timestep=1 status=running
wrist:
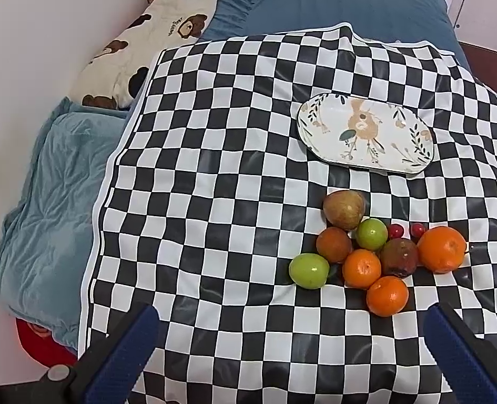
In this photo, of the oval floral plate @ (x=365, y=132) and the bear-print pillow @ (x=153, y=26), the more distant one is the bear-print pillow.
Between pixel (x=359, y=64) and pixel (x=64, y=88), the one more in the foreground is pixel (x=359, y=64).
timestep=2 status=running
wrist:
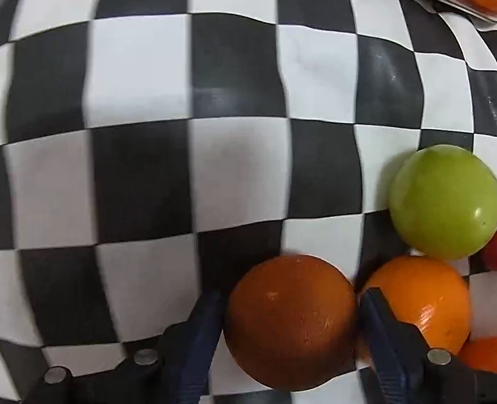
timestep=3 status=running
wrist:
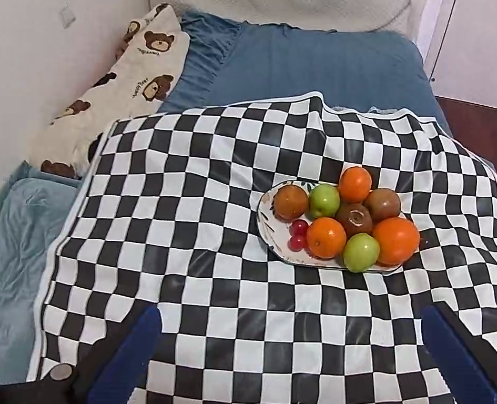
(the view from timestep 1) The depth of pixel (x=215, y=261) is fifty centimetres.
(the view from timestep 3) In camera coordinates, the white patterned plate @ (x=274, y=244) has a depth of forty-nine centimetres.
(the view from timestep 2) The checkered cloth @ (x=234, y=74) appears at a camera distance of eleven centimetres.
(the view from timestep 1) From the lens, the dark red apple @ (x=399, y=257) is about forty-five centimetres away.
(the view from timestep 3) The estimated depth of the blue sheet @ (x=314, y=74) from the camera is one hundred twenty-six centimetres.
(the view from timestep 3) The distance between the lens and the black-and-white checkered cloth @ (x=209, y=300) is forty-two centimetres.
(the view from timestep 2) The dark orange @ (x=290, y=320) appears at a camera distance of ten centimetres.
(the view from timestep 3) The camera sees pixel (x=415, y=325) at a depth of forty-one centimetres.
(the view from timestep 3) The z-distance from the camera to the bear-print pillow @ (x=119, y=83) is one hundred twenty centimetres.
